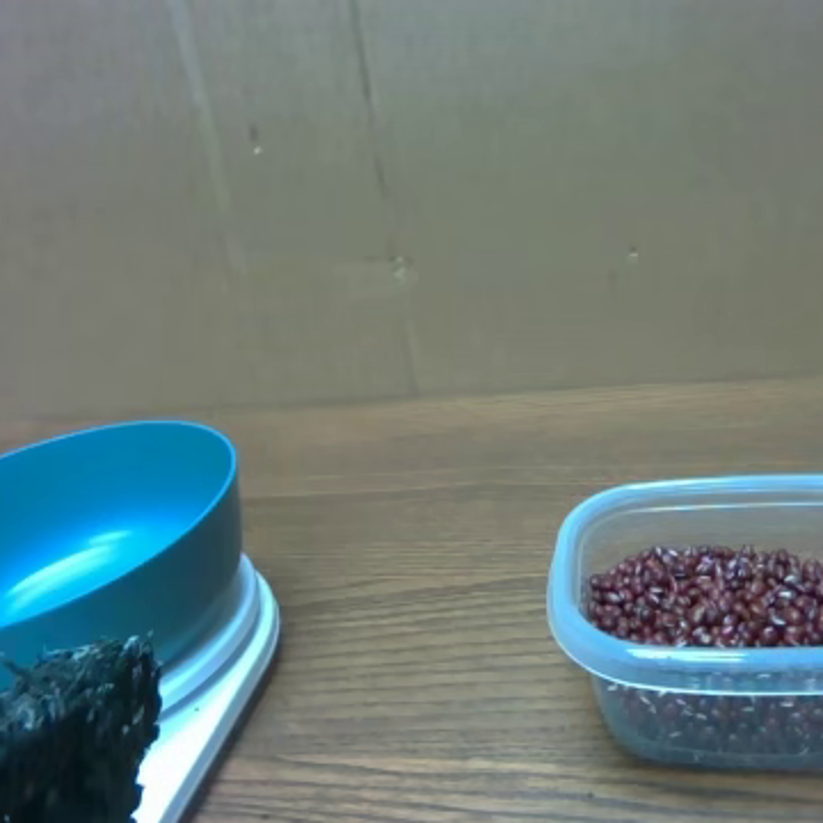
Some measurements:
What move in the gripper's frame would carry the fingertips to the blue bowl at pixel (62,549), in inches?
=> 9.6 left, then 6.2 down, then 9.8 forward
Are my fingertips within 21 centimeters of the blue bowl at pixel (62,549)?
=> no
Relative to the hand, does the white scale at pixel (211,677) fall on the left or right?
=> left
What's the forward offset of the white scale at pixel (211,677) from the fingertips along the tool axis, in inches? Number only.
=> 6.9
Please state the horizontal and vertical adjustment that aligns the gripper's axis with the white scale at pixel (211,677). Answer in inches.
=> 5.5 left, then 6.9 down
